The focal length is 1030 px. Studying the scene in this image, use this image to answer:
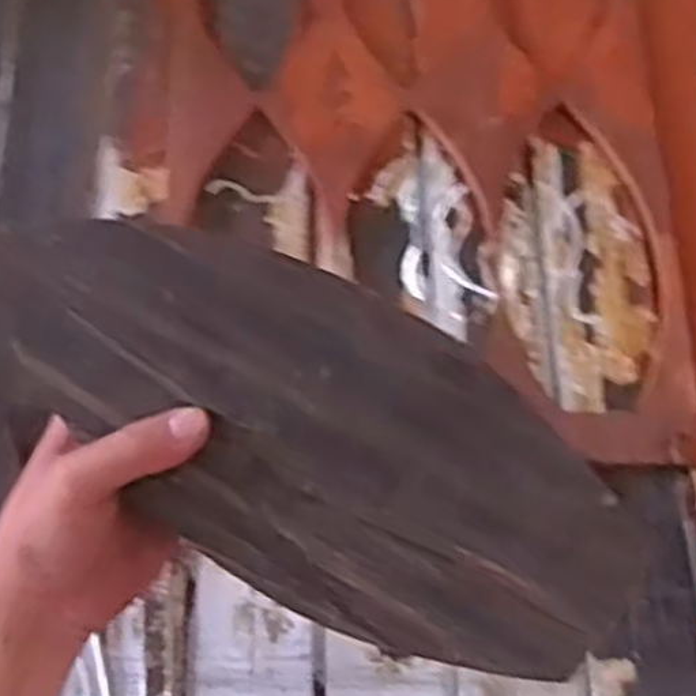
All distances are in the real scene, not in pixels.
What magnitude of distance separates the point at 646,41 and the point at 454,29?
0.612ft

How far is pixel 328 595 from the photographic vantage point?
0.40 m

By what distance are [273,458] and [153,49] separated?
728 millimetres

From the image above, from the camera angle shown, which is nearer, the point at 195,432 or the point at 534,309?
the point at 195,432

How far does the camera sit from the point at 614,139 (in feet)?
3.24

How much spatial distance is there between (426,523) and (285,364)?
0.273 ft

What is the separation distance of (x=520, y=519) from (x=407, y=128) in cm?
65.5

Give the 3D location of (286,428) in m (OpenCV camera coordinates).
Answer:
(-0.024, 0.032, 0.405)

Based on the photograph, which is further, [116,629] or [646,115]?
[646,115]

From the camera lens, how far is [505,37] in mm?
1035

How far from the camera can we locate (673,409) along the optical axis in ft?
2.81

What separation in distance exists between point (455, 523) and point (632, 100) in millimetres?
714

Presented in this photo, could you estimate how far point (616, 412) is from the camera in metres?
0.87

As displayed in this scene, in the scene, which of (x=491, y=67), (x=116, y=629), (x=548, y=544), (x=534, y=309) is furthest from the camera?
(x=491, y=67)

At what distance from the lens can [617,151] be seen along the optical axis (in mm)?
983

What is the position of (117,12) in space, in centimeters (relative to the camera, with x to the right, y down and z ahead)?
(-23.2, -33.5, 105.6)

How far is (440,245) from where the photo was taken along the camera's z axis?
943 millimetres

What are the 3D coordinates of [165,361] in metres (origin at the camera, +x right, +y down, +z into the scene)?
(-0.074, 0.006, 0.417)

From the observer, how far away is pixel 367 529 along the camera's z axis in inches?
15.79

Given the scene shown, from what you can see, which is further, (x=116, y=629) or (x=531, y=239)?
(x=531, y=239)

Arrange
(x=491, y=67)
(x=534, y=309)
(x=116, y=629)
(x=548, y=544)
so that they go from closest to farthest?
(x=548, y=544) < (x=116, y=629) < (x=534, y=309) < (x=491, y=67)

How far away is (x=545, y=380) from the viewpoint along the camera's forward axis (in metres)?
0.89

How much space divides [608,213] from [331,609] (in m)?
0.65
